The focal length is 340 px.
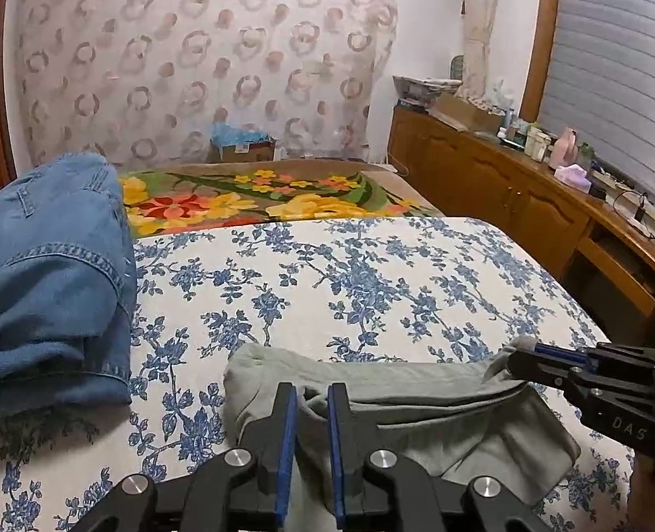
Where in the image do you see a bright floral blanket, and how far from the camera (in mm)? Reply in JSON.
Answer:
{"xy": [268, 197], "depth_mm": 1098}

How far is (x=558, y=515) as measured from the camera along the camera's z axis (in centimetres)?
14.0

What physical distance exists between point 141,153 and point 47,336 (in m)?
1.931

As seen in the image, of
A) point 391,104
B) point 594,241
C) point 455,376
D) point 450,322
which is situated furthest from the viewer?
point 391,104

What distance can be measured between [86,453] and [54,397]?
0.139 ft

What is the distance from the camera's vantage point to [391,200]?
1.221 m

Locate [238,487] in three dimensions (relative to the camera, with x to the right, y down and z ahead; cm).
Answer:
(-2.0, 5.0, 6.3)

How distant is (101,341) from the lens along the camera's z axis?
16.8 centimetres

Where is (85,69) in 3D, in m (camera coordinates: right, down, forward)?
(-1.275, -1.145, 1.251)

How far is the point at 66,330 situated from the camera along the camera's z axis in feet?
0.441

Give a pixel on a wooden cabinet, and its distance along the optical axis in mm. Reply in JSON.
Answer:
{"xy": [513, 191], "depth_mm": 1362}

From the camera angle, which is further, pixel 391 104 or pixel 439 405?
pixel 391 104

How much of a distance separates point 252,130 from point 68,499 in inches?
79.27

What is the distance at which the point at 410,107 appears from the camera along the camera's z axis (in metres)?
2.013

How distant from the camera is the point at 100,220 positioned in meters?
0.184

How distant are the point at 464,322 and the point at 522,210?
51.83 inches

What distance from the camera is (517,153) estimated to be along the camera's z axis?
1.474 m

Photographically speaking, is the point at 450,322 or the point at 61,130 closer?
the point at 450,322

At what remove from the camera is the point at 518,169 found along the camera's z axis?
4.311ft
